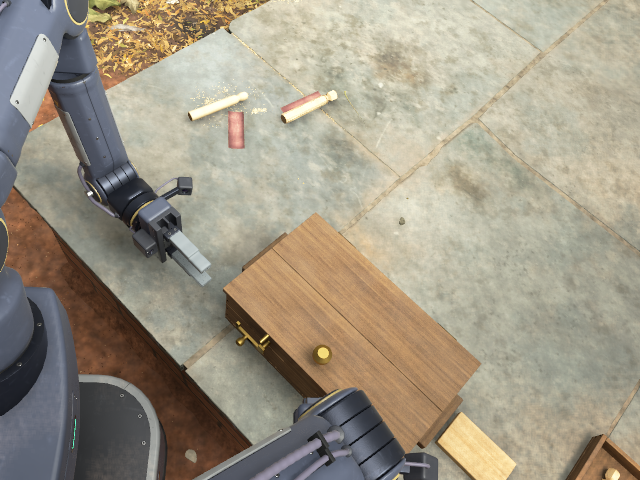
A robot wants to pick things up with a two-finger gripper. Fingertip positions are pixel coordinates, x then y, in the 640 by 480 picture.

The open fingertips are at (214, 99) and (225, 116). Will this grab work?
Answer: Yes

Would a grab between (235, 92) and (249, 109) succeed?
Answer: No

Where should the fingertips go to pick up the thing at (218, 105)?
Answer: [[214, 98], [224, 118]]

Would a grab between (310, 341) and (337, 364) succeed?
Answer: Yes

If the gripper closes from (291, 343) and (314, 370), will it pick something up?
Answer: No

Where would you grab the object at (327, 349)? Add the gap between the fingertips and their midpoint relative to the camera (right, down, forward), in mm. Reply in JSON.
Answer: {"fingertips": [[305, 350], [334, 367]], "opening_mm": 48, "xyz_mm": [0, 173, 821]}

